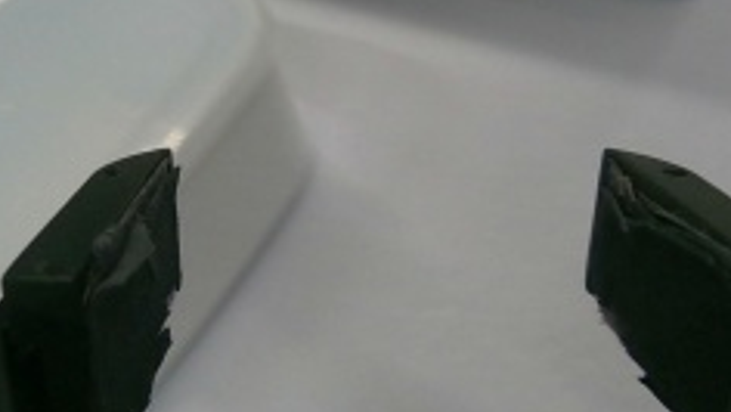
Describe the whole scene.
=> Two dark, worn gripper fingers come in from the left and right sides of the view. Behind the left one is a smooth, pale object with a rounded corner, resting on a white surface. The background is slightly blurry, with a grey shadowy area along the top.
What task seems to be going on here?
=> A robot or hand-held gripper seems to be hovering near a pale, rounded object on a white surface, but the exact task isn't clear.
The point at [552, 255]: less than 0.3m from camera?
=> Yes.
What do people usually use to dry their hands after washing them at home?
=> A towel
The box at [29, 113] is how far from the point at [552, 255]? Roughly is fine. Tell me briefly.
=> Estimated: 0.14m.
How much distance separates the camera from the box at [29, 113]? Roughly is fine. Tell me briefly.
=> Looks like 0.17m.
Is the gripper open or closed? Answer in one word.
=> Open
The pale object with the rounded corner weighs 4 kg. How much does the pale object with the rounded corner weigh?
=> The pale object with the rounded corner weighs 4 kg.
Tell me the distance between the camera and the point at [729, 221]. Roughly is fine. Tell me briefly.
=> I'd say 0.08m.
